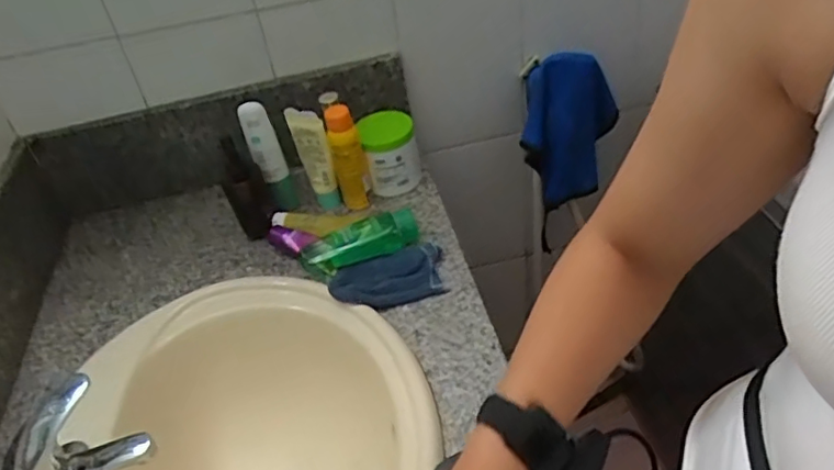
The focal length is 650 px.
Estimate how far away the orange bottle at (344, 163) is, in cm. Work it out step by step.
Edge pixels: (336, 103), (359, 210)
Real span ~ 16.0 cm
Apparent span = sqrt((359 - 336)**2 + (210 - 103)**2) = 109 px
Depth = focal length * real span / apparent span = 650 * 16.0 / 109 = 95.4 cm
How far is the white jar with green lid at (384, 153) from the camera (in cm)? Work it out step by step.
Edge pixels: (380, 110), (402, 194)
Real span ~ 13.1 cm
Apparent span = sqrt((402 - 380)**2 + (194 - 110)**2) = 87 px
Depth = focal length * real span / apparent span = 650 * 13.1 / 87 = 97.9 cm
